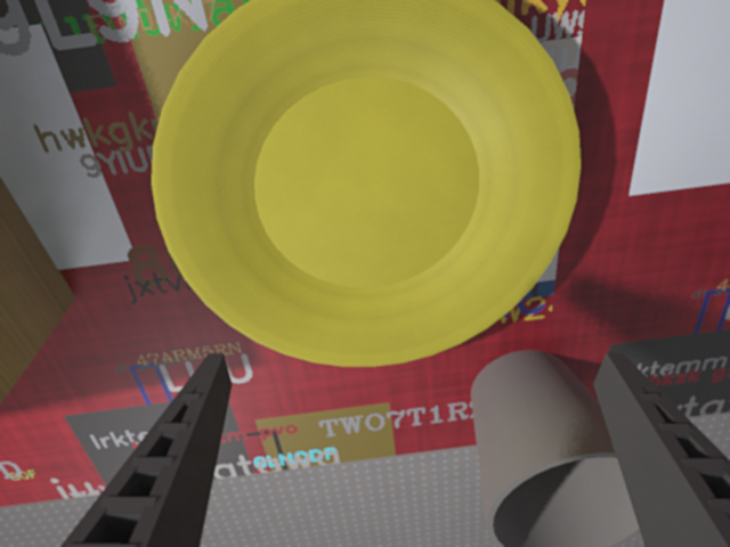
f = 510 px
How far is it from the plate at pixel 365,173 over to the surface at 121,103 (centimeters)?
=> 10cm
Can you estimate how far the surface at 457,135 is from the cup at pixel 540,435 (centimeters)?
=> 14cm
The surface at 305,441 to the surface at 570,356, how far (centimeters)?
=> 17cm
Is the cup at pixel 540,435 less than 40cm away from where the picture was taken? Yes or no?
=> Yes
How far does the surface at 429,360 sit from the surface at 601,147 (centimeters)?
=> 14cm
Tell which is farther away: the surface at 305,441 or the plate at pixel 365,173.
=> The surface at 305,441
